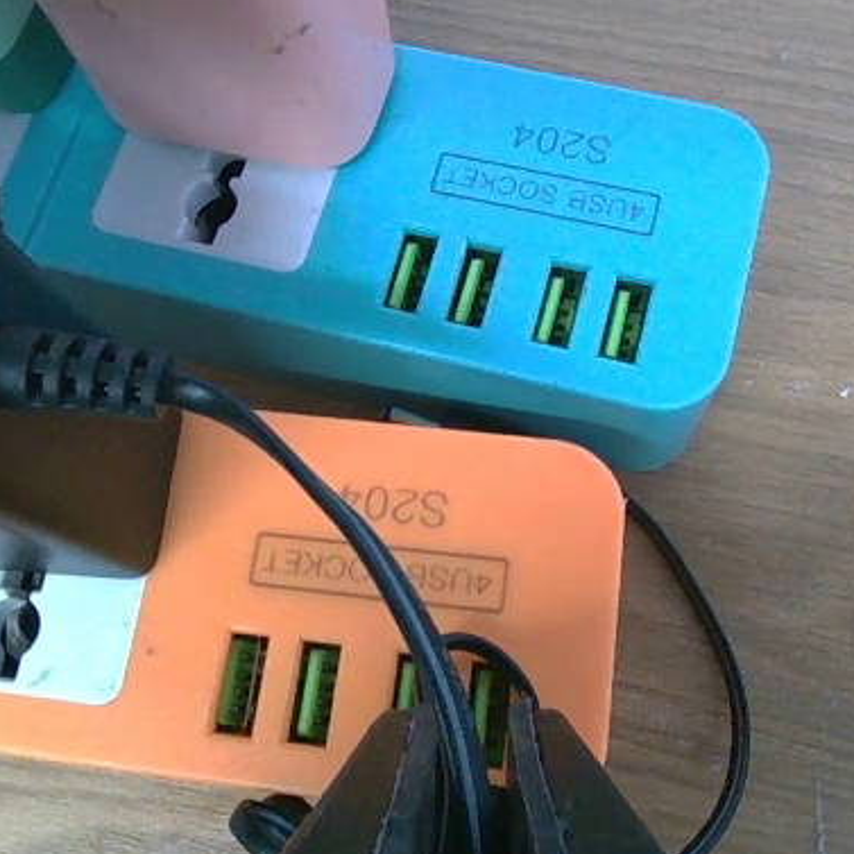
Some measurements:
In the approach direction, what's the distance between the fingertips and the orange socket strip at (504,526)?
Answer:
2.7 cm.
